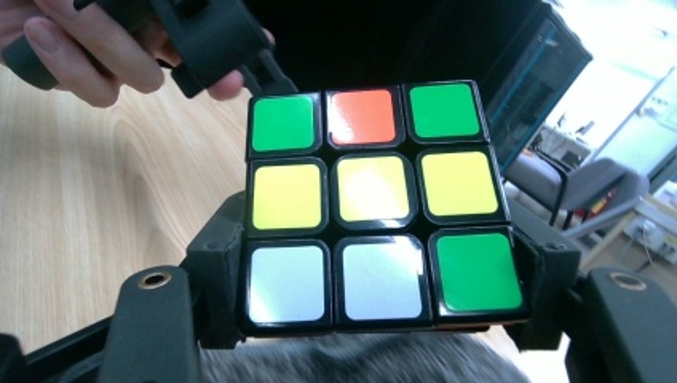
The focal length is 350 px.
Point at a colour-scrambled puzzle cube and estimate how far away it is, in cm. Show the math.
Location: (379, 251)
Endpoints: (247, 218), (503, 201)
Size in pixels = √((503 − 247)² + (218 − 201)²) = 257 px
Actual size ≈ 6.0 cm
Distance from the camera = focal length × actual size / size in pixels = 350 × 6.0 / 257 = 8.2 cm
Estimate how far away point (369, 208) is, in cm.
8.2
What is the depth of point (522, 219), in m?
0.081
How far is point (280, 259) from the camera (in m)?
0.079
